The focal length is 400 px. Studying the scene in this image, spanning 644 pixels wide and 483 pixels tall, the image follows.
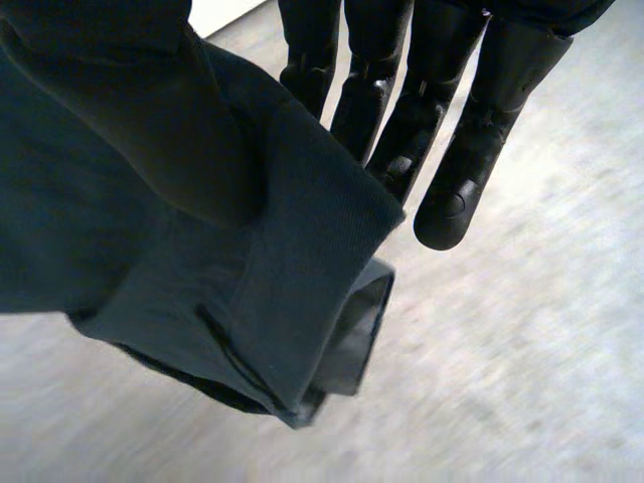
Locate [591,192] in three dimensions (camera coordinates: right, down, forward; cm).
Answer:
(49.3, -8.2, 71.0)

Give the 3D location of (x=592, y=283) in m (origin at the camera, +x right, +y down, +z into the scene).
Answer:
(0.438, 0.072, 0.629)

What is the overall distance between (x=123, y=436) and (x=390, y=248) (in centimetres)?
47.0

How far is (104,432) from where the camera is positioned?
522 millimetres

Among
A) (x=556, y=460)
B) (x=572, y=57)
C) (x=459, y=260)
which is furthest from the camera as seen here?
(x=572, y=57)

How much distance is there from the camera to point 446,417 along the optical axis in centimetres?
53.6

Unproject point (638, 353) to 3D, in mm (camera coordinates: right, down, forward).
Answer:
(471, 170, 578)

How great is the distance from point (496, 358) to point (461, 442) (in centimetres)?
12.8

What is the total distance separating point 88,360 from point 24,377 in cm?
8.6

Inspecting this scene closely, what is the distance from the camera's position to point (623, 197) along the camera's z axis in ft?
2.31

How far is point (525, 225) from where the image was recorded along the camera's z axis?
2.219ft

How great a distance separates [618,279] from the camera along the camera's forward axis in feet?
2.07

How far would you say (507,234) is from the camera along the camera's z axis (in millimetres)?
667

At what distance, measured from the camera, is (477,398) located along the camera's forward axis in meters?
0.55

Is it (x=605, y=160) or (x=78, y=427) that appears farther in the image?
(x=605, y=160)

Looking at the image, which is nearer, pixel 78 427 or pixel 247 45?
pixel 78 427

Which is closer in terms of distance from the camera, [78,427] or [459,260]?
[78,427]

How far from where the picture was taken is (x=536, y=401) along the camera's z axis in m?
0.55

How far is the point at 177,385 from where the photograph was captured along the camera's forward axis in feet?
1.81

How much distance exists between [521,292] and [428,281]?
147mm

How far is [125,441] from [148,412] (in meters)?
0.04

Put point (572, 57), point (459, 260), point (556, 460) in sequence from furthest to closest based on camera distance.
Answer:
point (572, 57), point (459, 260), point (556, 460)

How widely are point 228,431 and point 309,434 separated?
0.11 metres
